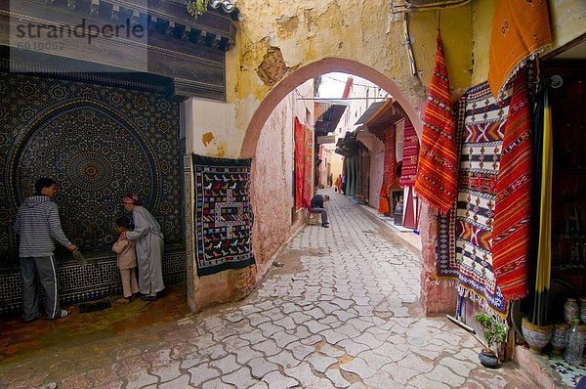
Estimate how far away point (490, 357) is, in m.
2.508
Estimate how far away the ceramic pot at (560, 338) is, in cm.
231.1
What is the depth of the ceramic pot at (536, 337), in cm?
233.2
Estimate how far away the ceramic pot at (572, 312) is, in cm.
231.2
